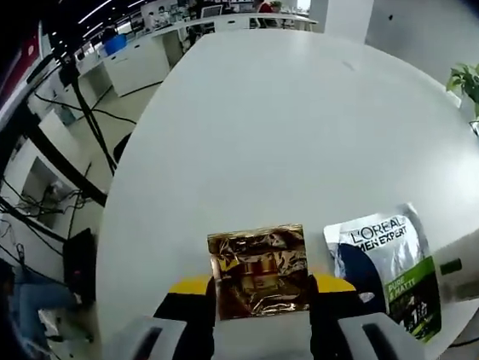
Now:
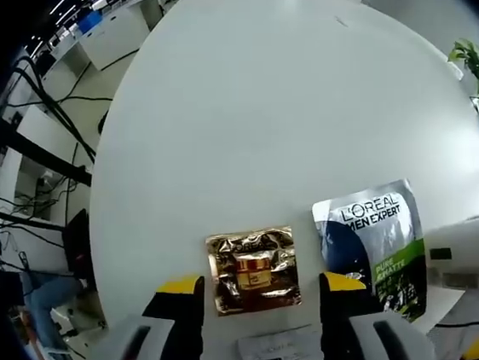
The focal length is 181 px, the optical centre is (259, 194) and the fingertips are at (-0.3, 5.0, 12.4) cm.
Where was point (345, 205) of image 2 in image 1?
[355, 228]
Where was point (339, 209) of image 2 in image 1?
[349, 232]
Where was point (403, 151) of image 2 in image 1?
[406, 178]
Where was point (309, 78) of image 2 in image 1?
[319, 115]
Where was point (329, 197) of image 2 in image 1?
[339, 221]
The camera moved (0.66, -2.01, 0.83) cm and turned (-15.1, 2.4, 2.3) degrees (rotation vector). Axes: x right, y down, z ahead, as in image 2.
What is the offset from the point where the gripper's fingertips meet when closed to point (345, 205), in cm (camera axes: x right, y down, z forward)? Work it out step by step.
In image 1: (355, 228)
Lens distortion: too large to triangulate
Depth ≈ 13.3 cm
Right of the camera ≈ 6.9 cm
Down from the camera ≈ 0.9 cm
Offset = (right, down, depth) - fingertips = (6.9, 0.9, 13.3) - (-0.3, 5.0, 12.4) = (7.2, -4.1, 0.9) cm
Between the fingers? no
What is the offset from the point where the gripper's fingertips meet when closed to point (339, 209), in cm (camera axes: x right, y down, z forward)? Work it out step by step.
In image 1: (349, 232)
Lens distortion: too large to triangulate
Depth ≈ 13.2 cm
Right of the camera ≈ 6.3 cm
Down from the camera ≈ 1.2 cm
Offset = (right, down, depth) - fingertips = (6.3, 1.2, 13.2) - (-0.3, 5.0, 12.4) = (6.6, -3.8, 0.8) cm
Between the fingers? no
